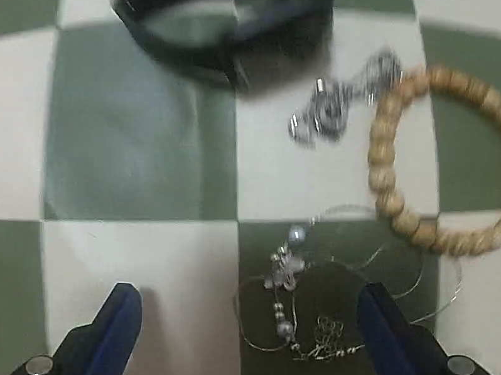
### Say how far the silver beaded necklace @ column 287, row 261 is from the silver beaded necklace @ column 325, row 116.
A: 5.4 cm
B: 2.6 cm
A

